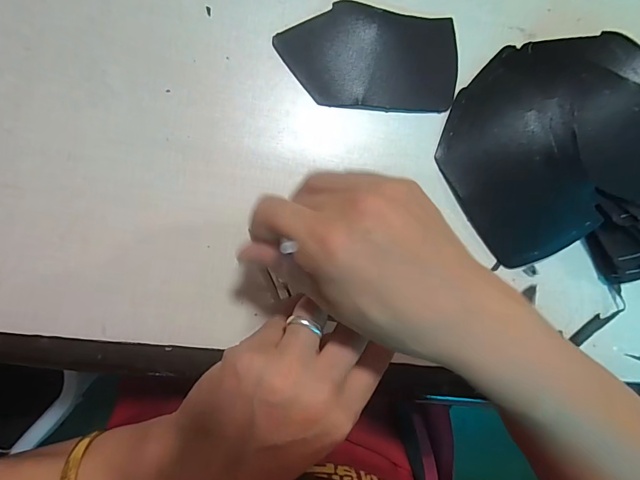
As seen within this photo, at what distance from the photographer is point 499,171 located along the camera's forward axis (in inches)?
10.55

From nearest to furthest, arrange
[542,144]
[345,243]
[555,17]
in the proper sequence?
[345,243]
[542,144]
[555,17]

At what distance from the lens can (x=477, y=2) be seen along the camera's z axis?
0.28 meters

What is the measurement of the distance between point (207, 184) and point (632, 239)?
0.988 ft

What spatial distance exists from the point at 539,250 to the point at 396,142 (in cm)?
13.0

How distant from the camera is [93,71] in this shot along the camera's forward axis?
0.817ft

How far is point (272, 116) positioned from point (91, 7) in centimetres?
14.0

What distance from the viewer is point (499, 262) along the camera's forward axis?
27.8 cm

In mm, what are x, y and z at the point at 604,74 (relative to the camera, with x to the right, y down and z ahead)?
(193, -113, 254)

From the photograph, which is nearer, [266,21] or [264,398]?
[264,398]

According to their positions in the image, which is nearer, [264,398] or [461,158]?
[264,398]

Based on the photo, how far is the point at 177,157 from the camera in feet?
0.84

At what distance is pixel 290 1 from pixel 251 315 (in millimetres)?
223

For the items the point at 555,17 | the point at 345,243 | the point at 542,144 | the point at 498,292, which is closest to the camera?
the point at 345,243

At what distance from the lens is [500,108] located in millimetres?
270

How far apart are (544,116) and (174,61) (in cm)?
25.8

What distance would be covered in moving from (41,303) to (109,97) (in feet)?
0.46

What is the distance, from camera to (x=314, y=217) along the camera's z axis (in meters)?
0.17

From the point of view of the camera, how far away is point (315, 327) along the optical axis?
20.5 cm

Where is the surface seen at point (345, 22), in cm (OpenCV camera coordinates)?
(1.8, -15.6, 26.7)

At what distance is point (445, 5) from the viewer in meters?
0.28

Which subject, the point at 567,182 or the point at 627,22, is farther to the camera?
the point at 627,22

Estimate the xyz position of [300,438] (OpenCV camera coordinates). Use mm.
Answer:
(-10, 96, 184)
